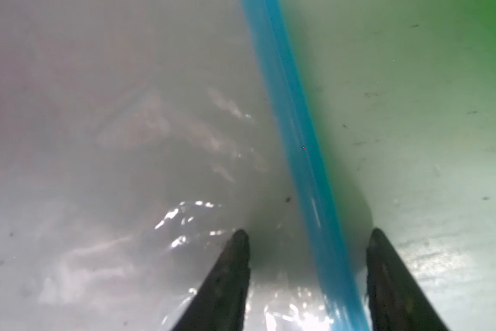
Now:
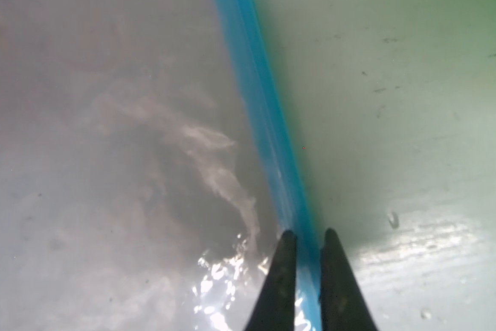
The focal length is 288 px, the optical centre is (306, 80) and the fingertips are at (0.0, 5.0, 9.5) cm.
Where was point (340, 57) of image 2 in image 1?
[322, 108]
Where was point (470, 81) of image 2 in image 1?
[449, 137]
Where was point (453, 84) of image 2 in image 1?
[433, 139]
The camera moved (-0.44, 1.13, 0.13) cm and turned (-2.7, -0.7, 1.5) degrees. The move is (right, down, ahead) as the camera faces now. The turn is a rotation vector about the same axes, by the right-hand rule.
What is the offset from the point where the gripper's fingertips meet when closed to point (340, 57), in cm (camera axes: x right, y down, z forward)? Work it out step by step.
Match in image 1: (322, 108)
Lens distortion: small, but non-square pixels can throw off triangulation
Depth by eye ~ 9.3 cm
Right of the camera = (x - centre x) * depth / focal length = (340 - 306) * 9.3 / 288 = 1.1 cm
Down from the camera = (y - centre y) * depth / focal length = (57 - 80) * 9.3 / 288 = -0.7 cm
From the fingertips = (right, down, depth) - fingertips = (1.1, -0.7, 9.3) - (0.0, 5.0, 9.5) = (1.1, -5.7, -0.2) cm
Between the fingers? no
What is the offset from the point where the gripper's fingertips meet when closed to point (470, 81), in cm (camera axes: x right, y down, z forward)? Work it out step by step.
Match in image 1: (449, 137)
Lens distortion: small, but non-square pixels can throw off triangulation
Depth by eye ~ 9.2 cm
Right of the camera = (x - centre x) * depth / focal length = (470 - 306) * 9.2 / 288 = 5.2 cm
Down from the camera = (y - centre y) * depth / focal length = (81 - 80) * 9.2 / 288 = 0.0 cm
From the fingertips = (right, down, depth) - fingertips = (5.2, 0.0, 9.2) - (0.0, 5.0, 9.5) = (5.2, -5.0, -0.3) cm
Between the fingers? no
